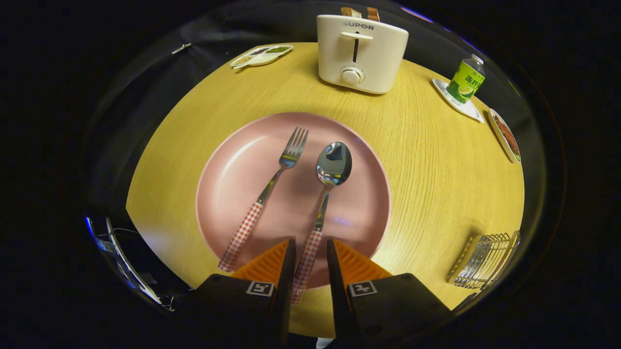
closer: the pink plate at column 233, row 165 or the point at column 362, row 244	The point at column 362, row 244.
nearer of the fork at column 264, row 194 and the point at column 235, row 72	The fork at column 264, row 194.
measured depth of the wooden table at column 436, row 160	0.177 metres.
